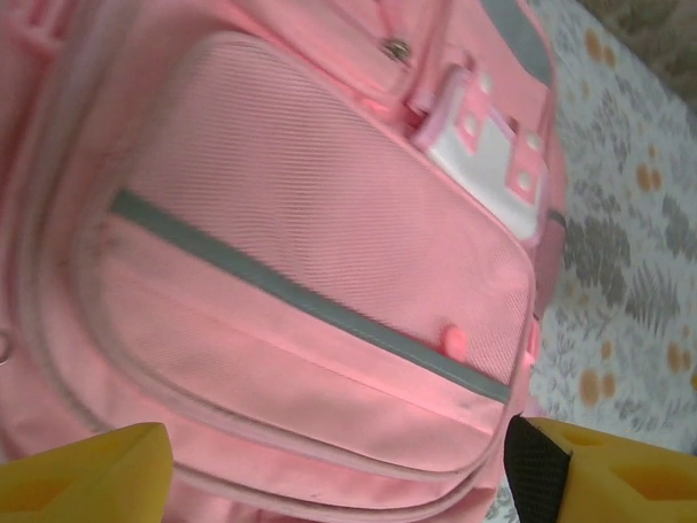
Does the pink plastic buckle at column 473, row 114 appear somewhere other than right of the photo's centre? no
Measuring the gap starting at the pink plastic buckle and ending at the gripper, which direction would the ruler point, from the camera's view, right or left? left
